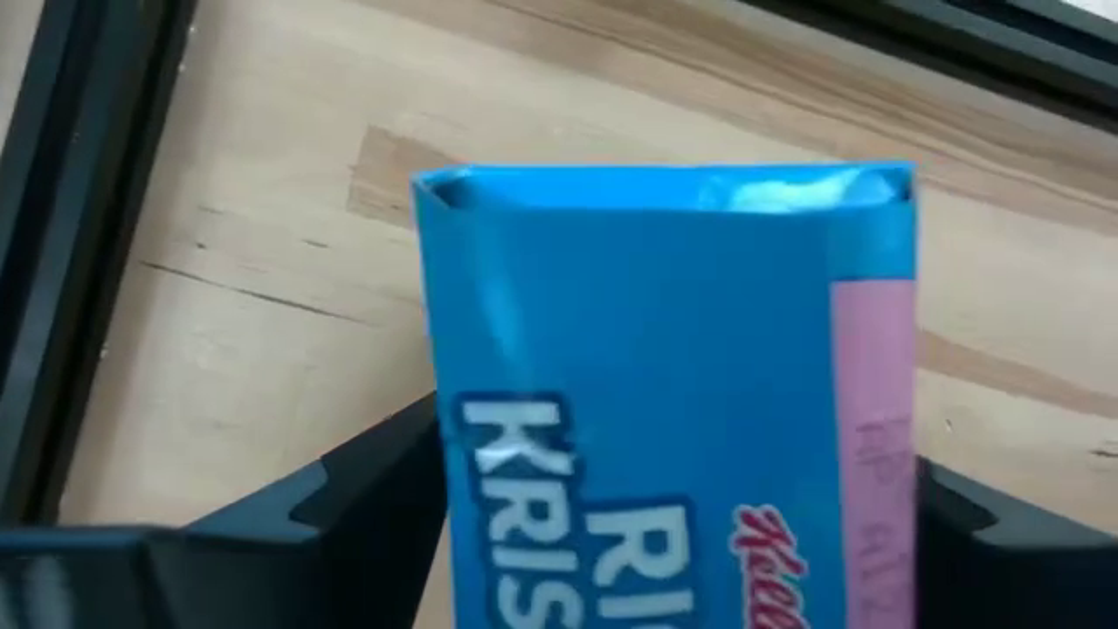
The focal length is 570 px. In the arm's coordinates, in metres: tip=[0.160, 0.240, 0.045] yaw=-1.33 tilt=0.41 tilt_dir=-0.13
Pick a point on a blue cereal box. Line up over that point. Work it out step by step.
Blue cereal box: pixel (673, 385)
Spot straight below the gripper: (615, 418)
Error right in the image ~ -0.006 m (measured in the arm's xy plane; from this camera angle, the point appears right of the landing spot)
Error up in the image ~ 0.010 m
Image right, in the arm's axes = (cos(yaw), sin(yaw)) = (cos(-1.33), sin(-1.33)) = (0.238, -0.971)
Image up, in the arm's axes = (-sin(yaw), cos(yaw)) = (0.971, 0.238)
Move = error right * image right + error up * image up = -0.006 * (0.238, -0.971) + 0.010 * (0.971, 0.238) = (0.008, 0.008) m
New position = tip + move = (0.160, 0.240) + (0.008, 0.008) = (0.168, 0.248) m
Distance to move = sqrt(0.008**2 + 0.008**2) = 0.011 m
Lined up to begin with (within 0.02 m)? 0.011 < 0.02, so yes
